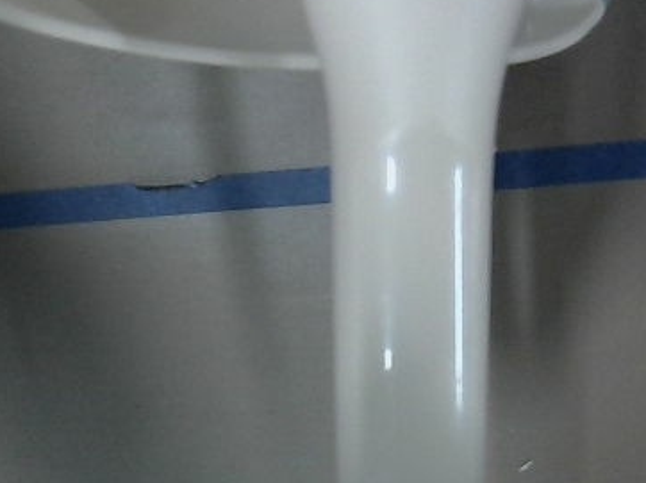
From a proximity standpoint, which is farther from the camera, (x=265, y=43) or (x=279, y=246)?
(x=279, y=246)

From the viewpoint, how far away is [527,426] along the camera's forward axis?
0.761 ft

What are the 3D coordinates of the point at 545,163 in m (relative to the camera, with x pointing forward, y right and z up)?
(0.203, 0.054, 0.019)

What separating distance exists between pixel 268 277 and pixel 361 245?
10.6cm

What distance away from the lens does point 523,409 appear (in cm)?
23.0

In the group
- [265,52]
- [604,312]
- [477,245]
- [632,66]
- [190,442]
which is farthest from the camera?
[190,442]

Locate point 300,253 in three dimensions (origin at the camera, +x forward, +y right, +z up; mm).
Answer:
(218, -6, -3)

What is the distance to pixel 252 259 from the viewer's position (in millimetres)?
219

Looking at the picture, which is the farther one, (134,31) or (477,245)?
(134,31)

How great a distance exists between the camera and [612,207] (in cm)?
20.5

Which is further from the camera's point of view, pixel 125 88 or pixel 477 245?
pixel 125 88

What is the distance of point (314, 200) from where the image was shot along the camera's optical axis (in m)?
0.21

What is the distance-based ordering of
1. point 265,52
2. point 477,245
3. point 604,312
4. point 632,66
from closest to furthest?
point 477,245
point 265,52
point 632,66
point 604,312

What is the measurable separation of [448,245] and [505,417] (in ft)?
0.43

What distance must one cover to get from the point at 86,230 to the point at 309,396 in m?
0.08

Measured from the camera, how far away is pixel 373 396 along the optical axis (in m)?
0.12

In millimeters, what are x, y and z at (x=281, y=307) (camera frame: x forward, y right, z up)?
(224, -11, -18)

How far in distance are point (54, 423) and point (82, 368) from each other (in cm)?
2.3

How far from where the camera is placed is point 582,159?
0.20 meters

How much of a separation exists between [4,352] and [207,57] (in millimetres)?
119

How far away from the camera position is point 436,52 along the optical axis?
110mm

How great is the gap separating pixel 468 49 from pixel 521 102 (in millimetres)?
91

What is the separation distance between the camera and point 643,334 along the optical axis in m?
0.22
